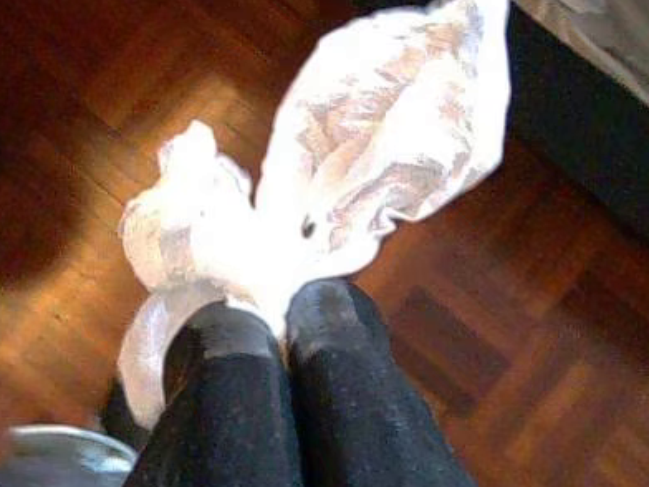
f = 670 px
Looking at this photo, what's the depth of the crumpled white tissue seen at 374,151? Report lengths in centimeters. 10.9 centimeters
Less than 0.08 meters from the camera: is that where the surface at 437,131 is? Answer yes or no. no
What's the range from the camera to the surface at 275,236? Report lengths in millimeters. 104 millimeters
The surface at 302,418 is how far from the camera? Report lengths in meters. 0.069 meters
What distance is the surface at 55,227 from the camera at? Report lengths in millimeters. 607 millimeters
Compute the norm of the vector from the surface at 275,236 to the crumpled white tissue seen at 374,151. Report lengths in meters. 0.021 meters
